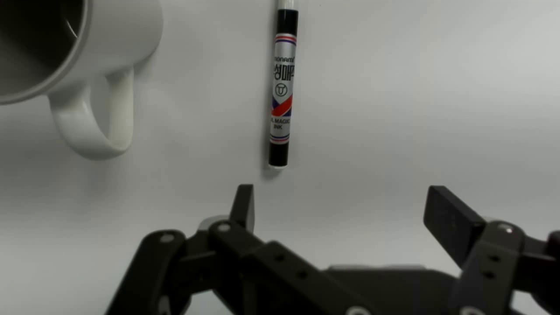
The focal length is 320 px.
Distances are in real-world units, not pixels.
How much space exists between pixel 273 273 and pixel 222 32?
0.200 m

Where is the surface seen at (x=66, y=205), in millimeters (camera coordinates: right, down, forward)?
(-178, 39, 266)

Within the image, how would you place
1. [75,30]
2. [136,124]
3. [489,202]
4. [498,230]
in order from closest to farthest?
1. [498,230]
2. [75,30]
3. [136,124]
4. [489,202]

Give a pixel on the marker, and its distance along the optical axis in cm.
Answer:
[281,89], 23.8 cm

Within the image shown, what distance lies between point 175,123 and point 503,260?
226 millimetres

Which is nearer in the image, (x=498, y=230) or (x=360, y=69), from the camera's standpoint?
(x=498, y=230)

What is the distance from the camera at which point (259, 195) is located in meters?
0.279

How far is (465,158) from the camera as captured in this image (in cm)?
28.8

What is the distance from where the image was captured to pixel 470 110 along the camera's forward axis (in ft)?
0.899

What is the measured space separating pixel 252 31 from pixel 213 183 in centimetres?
12.6

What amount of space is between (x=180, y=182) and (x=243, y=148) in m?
0.061

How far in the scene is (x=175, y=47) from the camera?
23.7 cm

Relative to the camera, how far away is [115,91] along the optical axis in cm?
19.7

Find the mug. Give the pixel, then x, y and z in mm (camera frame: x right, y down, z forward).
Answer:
[126, 34], at (-76, -61, 157)

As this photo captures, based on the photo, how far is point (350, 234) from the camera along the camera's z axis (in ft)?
0.987

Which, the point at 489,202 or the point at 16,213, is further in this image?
the point at 489,202

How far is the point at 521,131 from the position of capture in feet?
0.936

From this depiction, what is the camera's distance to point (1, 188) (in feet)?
0.842

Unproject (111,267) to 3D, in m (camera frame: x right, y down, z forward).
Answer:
(-0.153, 0.097, 0.288)
